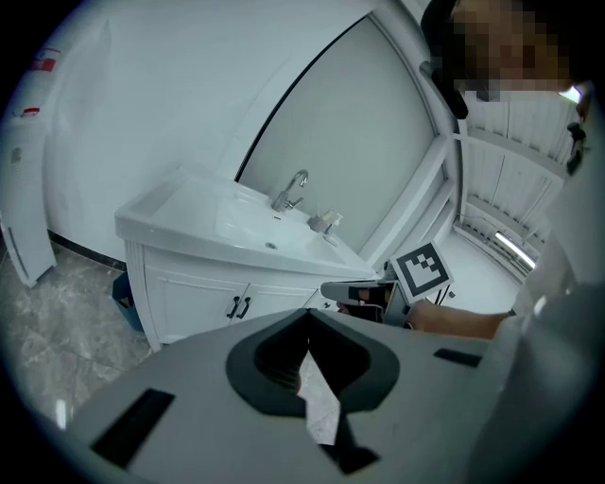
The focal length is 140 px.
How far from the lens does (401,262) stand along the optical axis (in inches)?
6.22

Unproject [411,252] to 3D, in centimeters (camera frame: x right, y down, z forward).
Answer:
(13.3, 1.3, 15.5)

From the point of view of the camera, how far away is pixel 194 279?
1.017 ft

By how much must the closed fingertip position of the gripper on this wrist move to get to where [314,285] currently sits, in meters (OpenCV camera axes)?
(0.028, 0.114, 0.433)

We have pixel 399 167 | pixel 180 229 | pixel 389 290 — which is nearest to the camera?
pixel 389 290

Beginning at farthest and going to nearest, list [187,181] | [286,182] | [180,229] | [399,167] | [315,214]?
[399,167]
[315,214]
[286,182]
[187,181]
[180,229]

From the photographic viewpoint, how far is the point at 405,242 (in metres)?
2.218

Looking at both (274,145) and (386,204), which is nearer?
(274,145)

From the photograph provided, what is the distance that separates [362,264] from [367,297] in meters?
0.642

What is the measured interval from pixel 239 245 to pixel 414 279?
0.311 meters

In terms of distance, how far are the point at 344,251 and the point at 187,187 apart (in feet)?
2.701

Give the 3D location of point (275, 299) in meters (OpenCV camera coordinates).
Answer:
(-0.109, 0.211, 0.500)

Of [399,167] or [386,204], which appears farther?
[386,204]

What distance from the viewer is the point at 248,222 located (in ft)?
2.091

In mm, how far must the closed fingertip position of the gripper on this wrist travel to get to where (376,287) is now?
115

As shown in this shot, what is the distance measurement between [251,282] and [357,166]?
3.741 ft

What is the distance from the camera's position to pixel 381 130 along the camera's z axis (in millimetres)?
931

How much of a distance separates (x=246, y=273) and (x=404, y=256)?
364mm

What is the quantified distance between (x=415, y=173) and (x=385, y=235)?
87.0cm

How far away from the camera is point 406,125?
970 millimetres

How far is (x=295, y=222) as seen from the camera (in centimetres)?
82.3

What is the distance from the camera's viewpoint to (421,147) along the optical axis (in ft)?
3.964

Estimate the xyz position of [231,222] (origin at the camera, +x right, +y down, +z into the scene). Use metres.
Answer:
(-0.320, -0.085, 0.573)

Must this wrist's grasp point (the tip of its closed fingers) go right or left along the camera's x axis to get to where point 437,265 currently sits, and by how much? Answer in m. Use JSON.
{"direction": "right", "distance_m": 0.152}

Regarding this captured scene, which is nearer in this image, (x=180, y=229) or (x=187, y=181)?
(x=180, y=229)

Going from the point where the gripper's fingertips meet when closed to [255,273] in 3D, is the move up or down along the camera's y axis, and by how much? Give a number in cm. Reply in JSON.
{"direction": "down", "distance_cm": 3.6}

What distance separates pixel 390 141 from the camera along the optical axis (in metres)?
1.021
